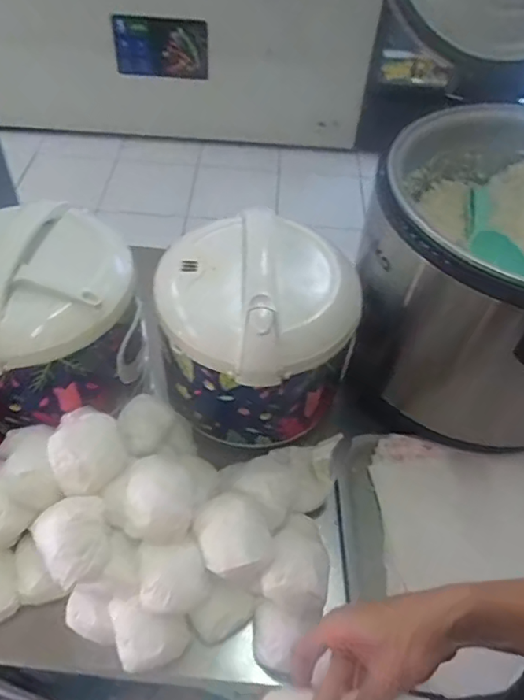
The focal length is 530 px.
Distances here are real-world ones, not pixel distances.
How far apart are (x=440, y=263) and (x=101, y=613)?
509 millimetres

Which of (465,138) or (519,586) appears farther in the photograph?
(465,138)

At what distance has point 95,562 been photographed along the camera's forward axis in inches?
20.85

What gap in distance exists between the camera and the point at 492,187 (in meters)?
0.769

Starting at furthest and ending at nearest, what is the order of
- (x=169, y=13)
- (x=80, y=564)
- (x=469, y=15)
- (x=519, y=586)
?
(x=169, y=13) → (x=469, y=15) → (x=80, y=564) → (x=519, y=586)

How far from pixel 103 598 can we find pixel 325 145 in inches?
103.09

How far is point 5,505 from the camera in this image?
0.561 meters

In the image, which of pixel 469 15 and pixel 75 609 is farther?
pixel 469 15

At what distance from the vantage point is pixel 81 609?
0.577m

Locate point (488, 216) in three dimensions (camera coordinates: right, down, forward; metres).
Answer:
(0.320, -0.190, 0.747)

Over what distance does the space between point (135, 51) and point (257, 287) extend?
212.0 cm

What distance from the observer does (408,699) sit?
417mm

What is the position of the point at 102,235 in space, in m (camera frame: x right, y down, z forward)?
(-0.203, -0.145, 0.664)

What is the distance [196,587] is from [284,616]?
9.6cm

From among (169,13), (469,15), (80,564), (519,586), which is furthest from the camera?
(169,13)

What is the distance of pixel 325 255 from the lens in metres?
0.665

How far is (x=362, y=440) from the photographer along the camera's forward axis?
73.9 cm

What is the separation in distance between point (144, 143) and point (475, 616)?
8.453 feet

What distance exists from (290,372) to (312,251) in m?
0.175

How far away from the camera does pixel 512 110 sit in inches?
27.72

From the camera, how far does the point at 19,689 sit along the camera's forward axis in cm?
106.8

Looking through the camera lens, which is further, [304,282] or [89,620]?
[304,282]

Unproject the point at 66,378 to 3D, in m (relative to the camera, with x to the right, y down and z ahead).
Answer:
(-0.234, 0.033, 0.631)
